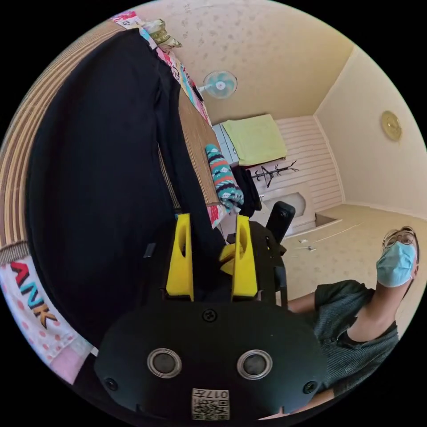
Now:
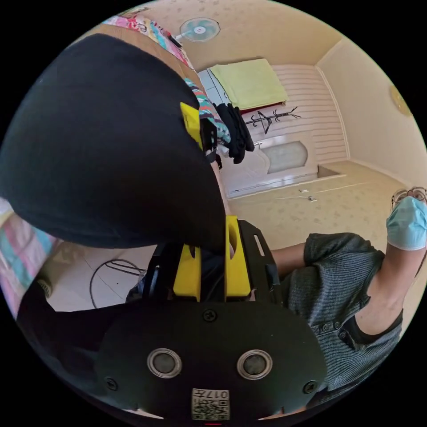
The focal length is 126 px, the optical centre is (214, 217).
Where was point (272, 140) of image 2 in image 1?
[273, 193]
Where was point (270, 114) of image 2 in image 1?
[272, 168]
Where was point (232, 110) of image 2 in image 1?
[245, 174]
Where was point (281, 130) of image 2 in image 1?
[281, 182]
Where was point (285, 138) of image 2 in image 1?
[285, 191]
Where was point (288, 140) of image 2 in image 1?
[287, 192]
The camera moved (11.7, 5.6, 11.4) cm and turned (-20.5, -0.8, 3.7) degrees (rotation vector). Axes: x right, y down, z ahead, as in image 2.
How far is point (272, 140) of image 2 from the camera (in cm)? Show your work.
In image 1: (273, 193)
Lens distortion: too large to triangulate
Depth ≈ 208.7 cm
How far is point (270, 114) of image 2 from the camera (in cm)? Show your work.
In image 1: (272, 168)
Lens distortion: too large to triangulate
Depth ≈ 175.8 cm
